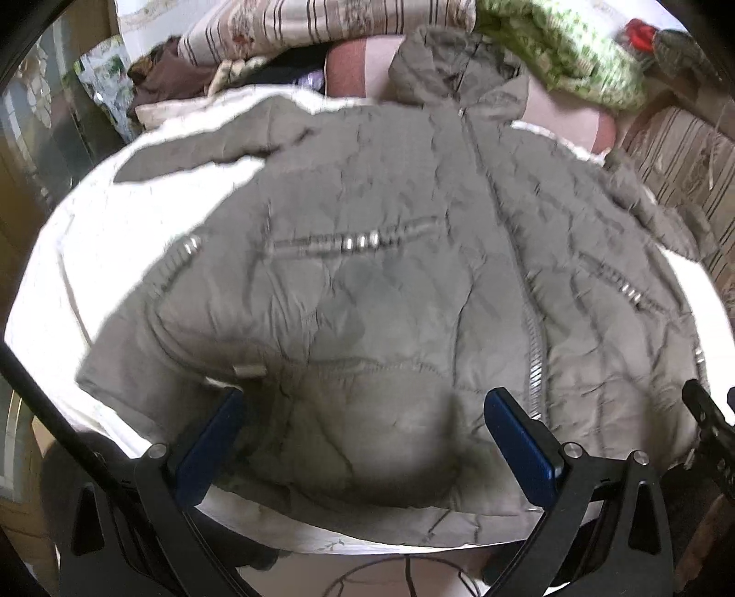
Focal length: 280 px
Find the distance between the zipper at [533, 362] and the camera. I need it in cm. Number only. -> 13.9
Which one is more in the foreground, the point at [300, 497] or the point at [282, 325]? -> point at [300, 497]
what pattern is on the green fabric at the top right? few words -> Green and white leafy print
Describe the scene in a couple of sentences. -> A grey-brown jacket is spread out on a white sheet, front side up, with its collar pointing away from the camera. Cushions and piled fabrics sit behind it, and gripper fingers with blue pads show at the bottom of the frame.
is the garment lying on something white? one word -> Yes
